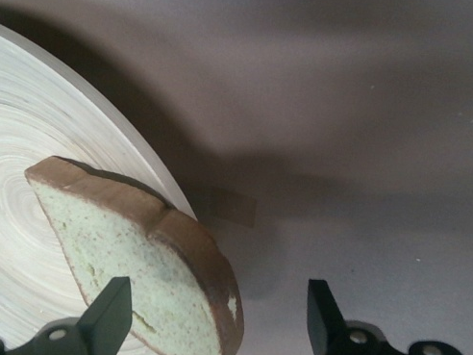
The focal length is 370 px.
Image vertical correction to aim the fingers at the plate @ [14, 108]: Up.
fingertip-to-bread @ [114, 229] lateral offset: Left 5.4cm.
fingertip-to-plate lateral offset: Left 12.8cm.
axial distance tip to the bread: 2.3cm.
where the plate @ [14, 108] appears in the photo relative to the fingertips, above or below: Above.
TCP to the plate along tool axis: 6.9cm.
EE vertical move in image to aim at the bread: Up.
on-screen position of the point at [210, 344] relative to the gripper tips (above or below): Below.
